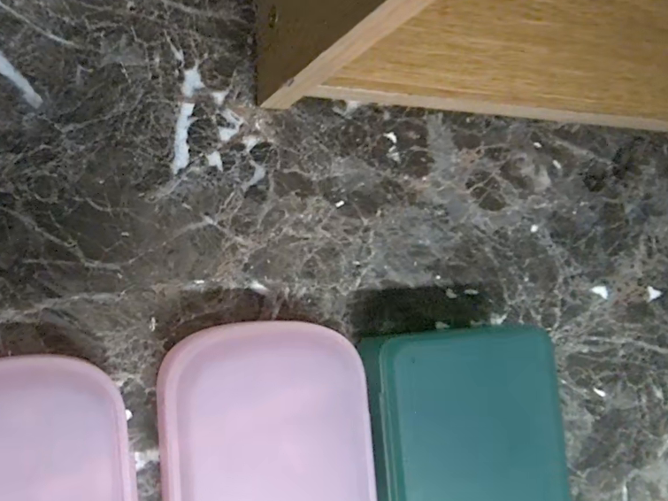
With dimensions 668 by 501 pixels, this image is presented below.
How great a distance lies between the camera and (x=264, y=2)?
0.228 metres

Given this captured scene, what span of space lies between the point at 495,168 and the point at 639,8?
0.291ft

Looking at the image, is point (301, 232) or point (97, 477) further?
point (301, 232)

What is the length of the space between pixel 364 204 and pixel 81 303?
117mm

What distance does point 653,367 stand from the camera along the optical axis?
0.310 metres

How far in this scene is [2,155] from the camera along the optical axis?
18.7 cm

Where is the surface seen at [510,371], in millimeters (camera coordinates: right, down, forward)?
(60, 40, 242)

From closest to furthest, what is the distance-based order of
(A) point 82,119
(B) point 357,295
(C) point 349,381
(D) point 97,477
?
(D) point 97,477
(A) point 82,119
(C) point 349,381
(B) point 357,295

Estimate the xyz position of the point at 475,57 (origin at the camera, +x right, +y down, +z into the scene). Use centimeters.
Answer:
(5.1, -7.1, 25.2)

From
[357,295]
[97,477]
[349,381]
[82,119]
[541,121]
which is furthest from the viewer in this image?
[541,121]

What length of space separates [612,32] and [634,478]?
178 millimetres

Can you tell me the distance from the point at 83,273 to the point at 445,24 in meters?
0.165

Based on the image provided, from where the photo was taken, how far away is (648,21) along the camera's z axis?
0.295m

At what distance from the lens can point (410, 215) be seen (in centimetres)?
26.0

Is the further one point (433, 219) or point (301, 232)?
point (433, 219)

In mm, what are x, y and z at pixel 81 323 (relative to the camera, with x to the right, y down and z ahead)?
(-89, 24, 196)

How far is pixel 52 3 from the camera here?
198 mm

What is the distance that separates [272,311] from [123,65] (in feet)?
0.340

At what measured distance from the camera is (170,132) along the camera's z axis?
0.216 m

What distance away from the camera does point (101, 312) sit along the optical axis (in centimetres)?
20.0

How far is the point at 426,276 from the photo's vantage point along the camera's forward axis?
0.261 m

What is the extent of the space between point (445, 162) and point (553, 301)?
73mm
